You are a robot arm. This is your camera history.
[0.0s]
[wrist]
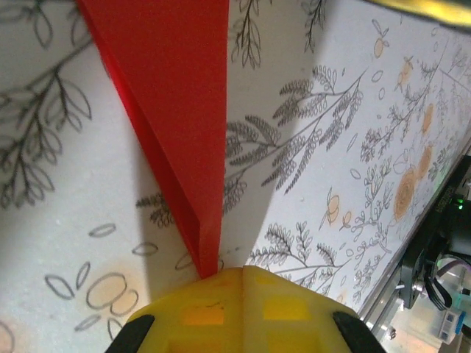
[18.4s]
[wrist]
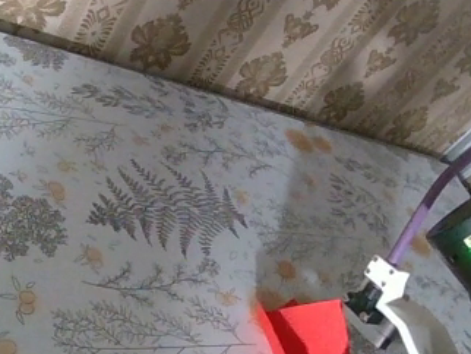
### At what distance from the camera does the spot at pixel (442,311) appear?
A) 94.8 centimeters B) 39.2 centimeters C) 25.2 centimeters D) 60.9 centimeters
D) 60.9 centimeters

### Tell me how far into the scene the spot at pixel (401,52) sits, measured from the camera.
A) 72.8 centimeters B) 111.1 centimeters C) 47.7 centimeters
A) 72.8 centimeters

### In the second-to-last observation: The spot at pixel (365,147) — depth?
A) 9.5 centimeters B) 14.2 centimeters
B) 14.2 centimeters

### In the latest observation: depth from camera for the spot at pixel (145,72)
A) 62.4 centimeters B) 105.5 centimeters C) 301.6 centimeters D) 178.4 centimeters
A) 62.4 centimeters

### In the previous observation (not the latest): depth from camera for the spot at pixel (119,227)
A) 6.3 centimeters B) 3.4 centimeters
A) 6.3 centimeters

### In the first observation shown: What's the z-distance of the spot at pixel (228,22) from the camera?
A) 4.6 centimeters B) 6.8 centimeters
B) 6.8 centimeters

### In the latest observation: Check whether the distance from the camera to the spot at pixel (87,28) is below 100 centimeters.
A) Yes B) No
A) Yes

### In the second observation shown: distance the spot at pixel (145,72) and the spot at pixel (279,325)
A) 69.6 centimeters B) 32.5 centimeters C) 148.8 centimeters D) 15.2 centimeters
B) 32.5 centimeters

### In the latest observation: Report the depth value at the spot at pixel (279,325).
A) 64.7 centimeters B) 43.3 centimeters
B) 43.3 centimeters

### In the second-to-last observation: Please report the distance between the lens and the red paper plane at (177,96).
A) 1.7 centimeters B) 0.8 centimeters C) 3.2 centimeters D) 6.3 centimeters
D) 6.3 centimeters

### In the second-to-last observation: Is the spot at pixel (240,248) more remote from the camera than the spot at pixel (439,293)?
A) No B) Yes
A) No

